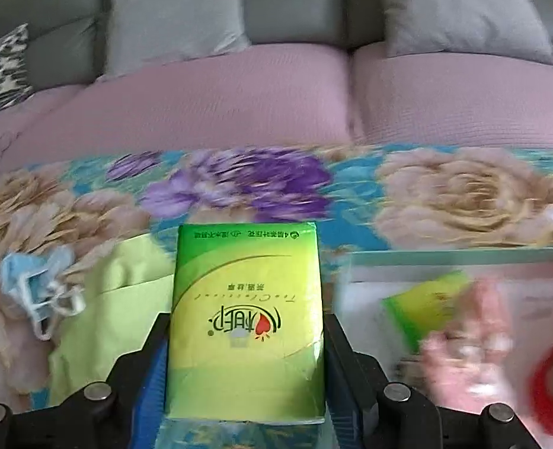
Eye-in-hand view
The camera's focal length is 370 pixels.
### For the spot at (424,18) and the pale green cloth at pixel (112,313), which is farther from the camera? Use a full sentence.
In terms of distance to the camera, between the spot at (424,18) and the pale green cloth at pixel (112,313) the larger belongs to the spot at (424,18).

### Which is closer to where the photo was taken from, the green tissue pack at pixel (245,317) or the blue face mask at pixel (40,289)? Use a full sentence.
Of the green tissue pack at pixel (245,317) and the blue face mask at pixel (40,289), the lower depth value goes to the green tissue pack.

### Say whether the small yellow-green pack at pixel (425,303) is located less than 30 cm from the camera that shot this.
yes

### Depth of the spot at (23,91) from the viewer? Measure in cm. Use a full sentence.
Seen from the camera, the spot at (23,91) lies at a depth of 94.3 cm.

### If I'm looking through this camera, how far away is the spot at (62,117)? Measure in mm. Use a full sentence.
The estimated depth of the spot at (62,117) from the camera is 658 mm.

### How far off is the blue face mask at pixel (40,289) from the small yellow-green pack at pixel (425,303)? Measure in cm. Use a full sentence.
The straight-line distance between the small yellow-green pack at pixel (425,303) and the blue face mask at pixel (40,289) is 28.0 cm.

